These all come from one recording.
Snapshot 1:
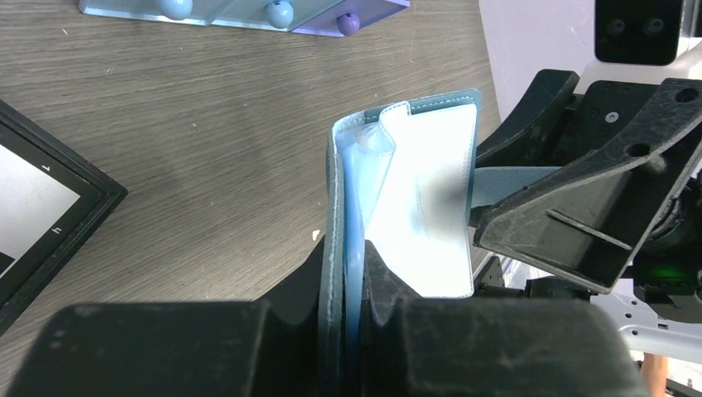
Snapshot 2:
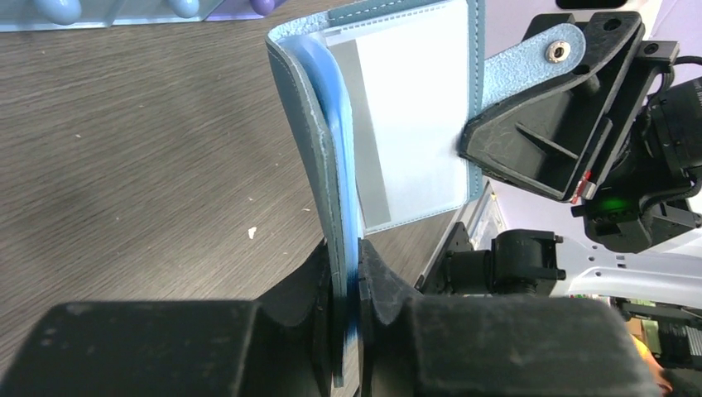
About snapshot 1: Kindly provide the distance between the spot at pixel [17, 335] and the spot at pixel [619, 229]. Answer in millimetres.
Around 283mm, point to point.
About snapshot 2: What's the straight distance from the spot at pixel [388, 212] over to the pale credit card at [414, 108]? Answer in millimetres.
They're about 50mm apart.
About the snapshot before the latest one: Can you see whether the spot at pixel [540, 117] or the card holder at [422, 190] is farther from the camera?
I think the spot at pixel [540, 117].
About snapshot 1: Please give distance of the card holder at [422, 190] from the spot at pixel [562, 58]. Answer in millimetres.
Just about 595mm.
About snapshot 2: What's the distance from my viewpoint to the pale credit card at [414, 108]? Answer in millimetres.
Approximately 143mm.
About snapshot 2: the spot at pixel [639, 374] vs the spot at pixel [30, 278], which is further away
The spot at pixel [30, 278] is the more distant one.
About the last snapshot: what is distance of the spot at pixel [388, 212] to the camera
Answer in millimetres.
168mm, roughly.
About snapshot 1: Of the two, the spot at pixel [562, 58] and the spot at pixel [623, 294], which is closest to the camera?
That's the spot at pixel [623, 294].
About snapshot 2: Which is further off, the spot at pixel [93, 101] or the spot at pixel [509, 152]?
The spot at pixel [93, 101] lies farther out.
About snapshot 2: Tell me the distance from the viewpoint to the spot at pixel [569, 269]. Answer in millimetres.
Around 414mm.
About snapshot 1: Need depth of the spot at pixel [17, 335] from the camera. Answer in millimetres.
That's 167mm.
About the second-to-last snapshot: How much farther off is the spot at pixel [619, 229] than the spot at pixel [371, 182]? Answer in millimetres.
33mm behind.
